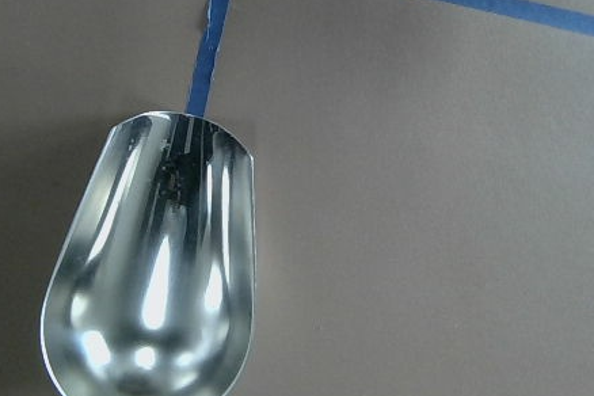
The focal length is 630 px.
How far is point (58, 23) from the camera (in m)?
0.319
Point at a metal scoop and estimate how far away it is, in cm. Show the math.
Location: (151, 290)
Endpoints: (48, 291), (252, 291)
Apparent span = 252 - 48 = 204 px
Physical span ≈ 9.7 cm
Distance from the camera = focal length * physical span / apparent span = 630 * 9.7 / 204 = 30.0 cm
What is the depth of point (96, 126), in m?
0.324
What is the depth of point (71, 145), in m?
0.324
